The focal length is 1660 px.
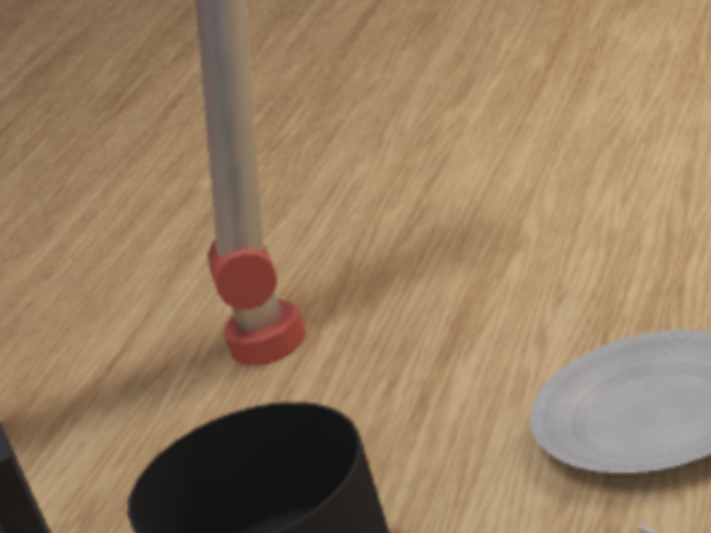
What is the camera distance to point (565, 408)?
4.876ft

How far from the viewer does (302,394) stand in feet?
5.448

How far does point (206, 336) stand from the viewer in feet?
5.996

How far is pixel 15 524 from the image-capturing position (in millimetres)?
1158

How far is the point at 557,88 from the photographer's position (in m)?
2.155

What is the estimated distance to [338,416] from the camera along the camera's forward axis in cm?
138.8

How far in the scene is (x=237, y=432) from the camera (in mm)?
1443

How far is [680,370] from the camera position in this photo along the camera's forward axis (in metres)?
1.499

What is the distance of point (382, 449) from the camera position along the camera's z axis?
60.34 inches
